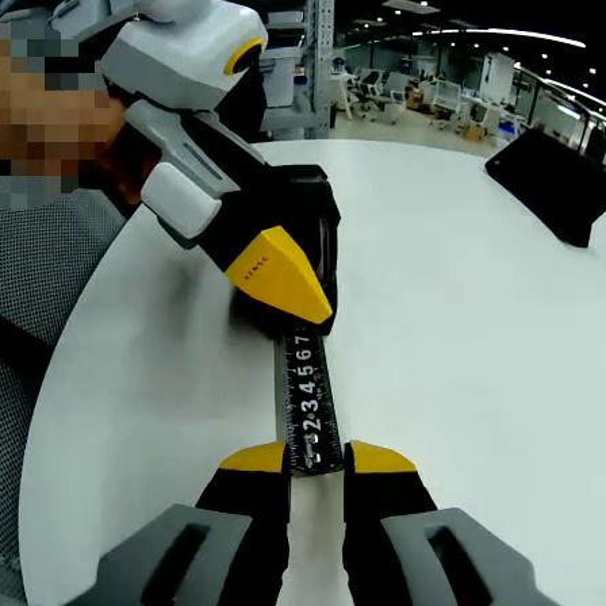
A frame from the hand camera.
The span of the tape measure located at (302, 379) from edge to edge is 2.3 cm.
